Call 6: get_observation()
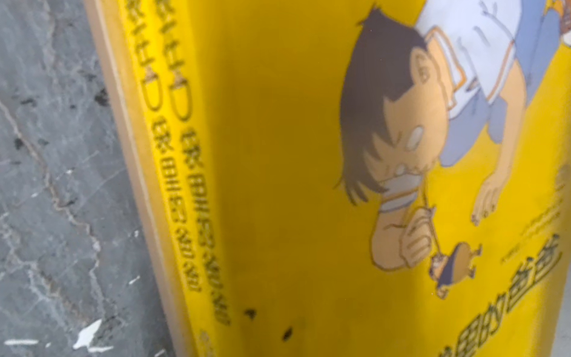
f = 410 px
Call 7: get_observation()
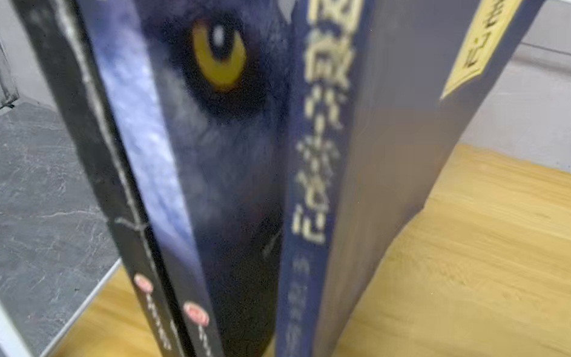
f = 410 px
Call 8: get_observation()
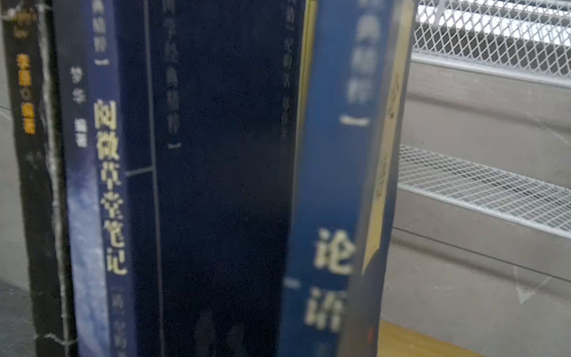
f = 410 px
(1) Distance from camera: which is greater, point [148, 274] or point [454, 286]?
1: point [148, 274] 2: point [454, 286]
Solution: 2: point [454, 286]
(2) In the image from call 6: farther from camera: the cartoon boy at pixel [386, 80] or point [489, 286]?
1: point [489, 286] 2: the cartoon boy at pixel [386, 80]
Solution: 1: point [489, 286]
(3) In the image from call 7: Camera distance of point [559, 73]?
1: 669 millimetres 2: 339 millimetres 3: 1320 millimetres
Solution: 2: 339 millimetres
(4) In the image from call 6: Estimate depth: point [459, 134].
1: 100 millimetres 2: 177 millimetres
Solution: 1: 100 millimetres
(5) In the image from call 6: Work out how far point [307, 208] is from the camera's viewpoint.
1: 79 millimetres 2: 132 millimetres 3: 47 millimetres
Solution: 1: 79 millimetres
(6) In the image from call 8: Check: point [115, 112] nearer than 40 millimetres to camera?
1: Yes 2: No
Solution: 2: No
